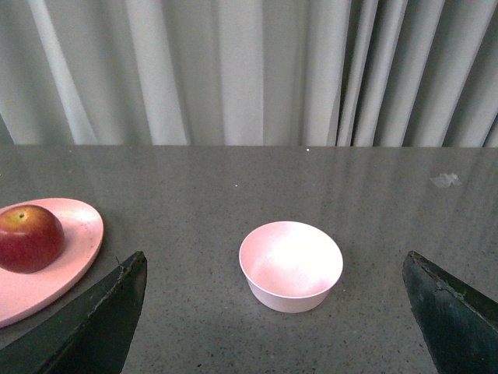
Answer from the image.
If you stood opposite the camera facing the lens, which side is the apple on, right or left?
right

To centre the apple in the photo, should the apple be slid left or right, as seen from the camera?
right

